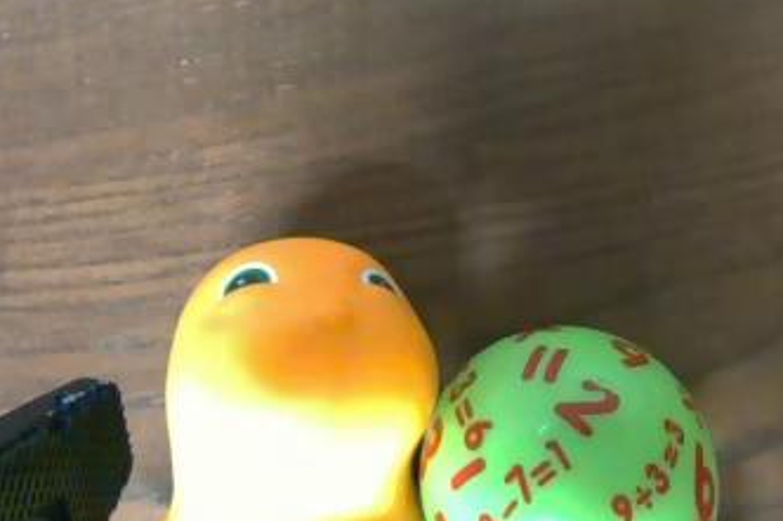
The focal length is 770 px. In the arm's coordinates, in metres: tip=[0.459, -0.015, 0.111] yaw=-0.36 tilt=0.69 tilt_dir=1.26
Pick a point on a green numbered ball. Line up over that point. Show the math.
Green numbered ball: at (567, 467)
Spot straight below the gripper: (489, 424)
Error right in the image ≈ 0.015 m
Error up in the image ≈ -0.007 m
Image right, in the arm's axes = (cos(yaw), sin(yaw)) = (cos(-0.36), sin(-0.36)) = (0.936, -0.352)
Image up, in the arm's axes = (-sin(yaw), cos(yaw)) = (0.352, 0.936)
Move = error right · image right + error up · image up = 0.015 · (0.936, -0.352) + (-0.007) · (0.352, 0.936) = (0.012, -0.012) m
Target = tip + move = (0.459, -0.015) + (0.012, -0.012) = (0.471, -0.027) m
Distance to move = √(0.012² + (-0.012)²) = 0.017 m
Already lined up (within 0.02 m)? 0.017 < 0.02, so yes
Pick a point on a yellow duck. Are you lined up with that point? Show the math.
Yellow duck: at (305, 366)
Spot straight below the gripper: (489, 424)
Error right in the image ≈ -0.036 m
Error up in the image ≈ 0.011 m
Image right, in the arm's axes = (cos(yaw), sin(yaw)) = (cos(-0.36), sin(-0.36)) = (0.936, -0.352)
Image up, in the arm's axes = (-sin(yaw), cos(yaw)) = (0.352, 0.936)
Move = error right · image right + error up · image up = -0.036 · (0.936, -0.352) + 0.011 · (0.352, 0.936) = (-0.030, 0.023) m
Target = tip + move = (0.459, -0.015) + (-0.030, 0.023) = (0.429, 0.008) m
Distance to move = √((-0.030)² + 0.023²) = 0.038 m
Lined up (within 0.02 m)? 0.038 ≥ 0.02, so no
